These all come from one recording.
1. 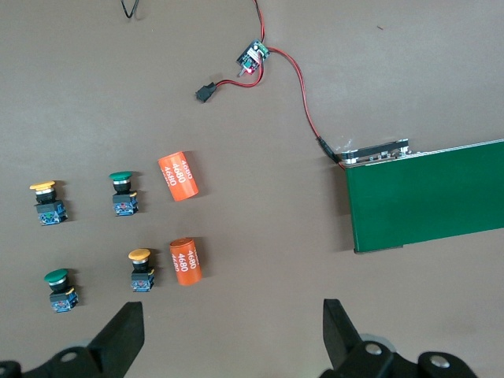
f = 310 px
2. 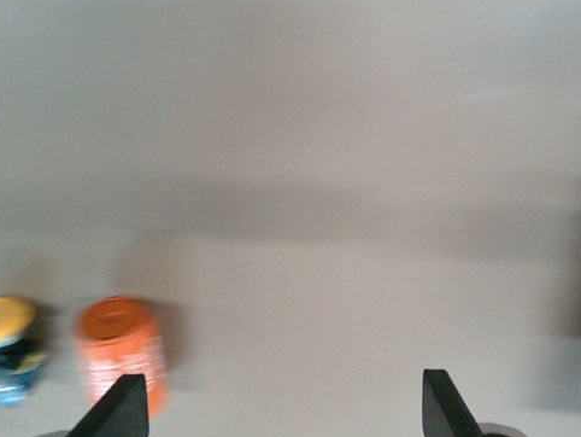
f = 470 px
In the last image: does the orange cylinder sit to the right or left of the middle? left
